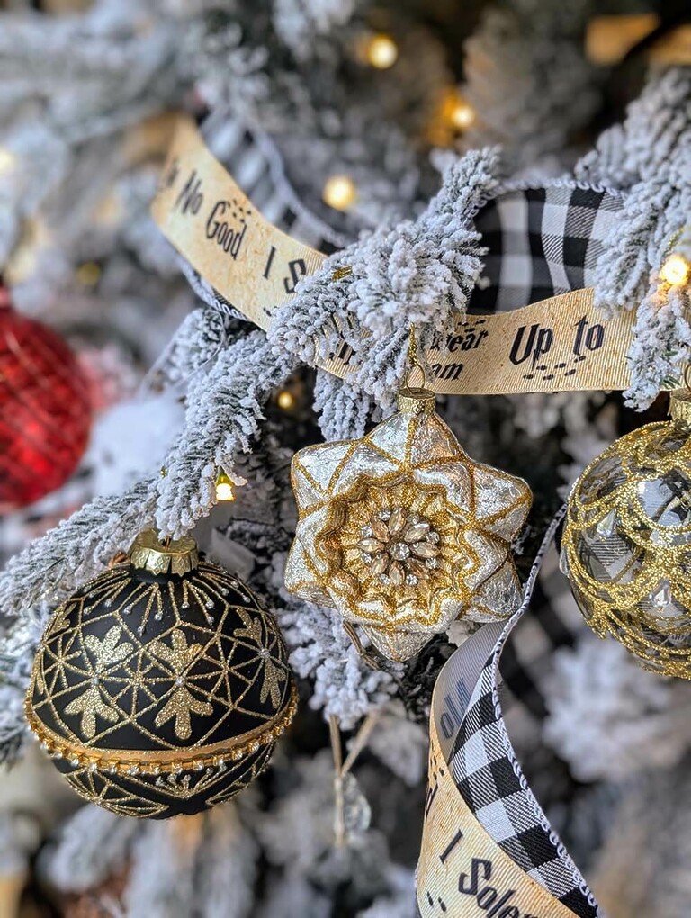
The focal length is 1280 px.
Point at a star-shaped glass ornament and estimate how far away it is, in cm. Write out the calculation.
Location: (405, 531)
Edge pixels: (300, 450), (509, 613)
Span in pixels = sqrt((509 - 300)**2 + (613 - 450)**2) = 265 px
True span ~ 9.0 cm
Distance = focal length * true span / span in pixels = 1280 * 9.0 / 265 = 43.5 cm
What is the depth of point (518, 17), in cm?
59.3
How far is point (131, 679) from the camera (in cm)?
43.5
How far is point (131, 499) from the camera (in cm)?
44.8
